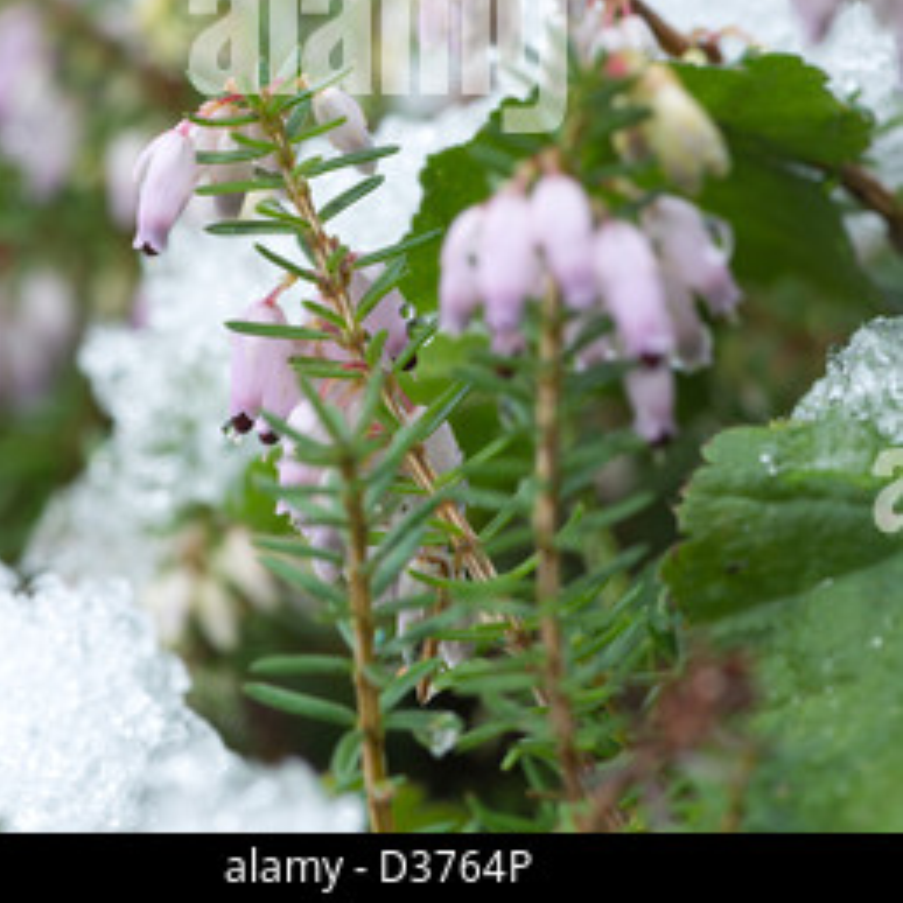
From the plant stem at (554, 554) to the broad green leaf at (782, 110) it is 5.9 cm.
The z-distance from the camera to the broad green leaf at (782, 110) is 23.6 cm.
Measured from the camera, the surface at (40, 138) is 33.2 cm away.
Going straight from the surface at (880, 491) to the surface at (757, 127) covers 4.0 cm.
The vector from the surface at (106, 85) to the surface at (40, 138) has a length of 1.1 cm.
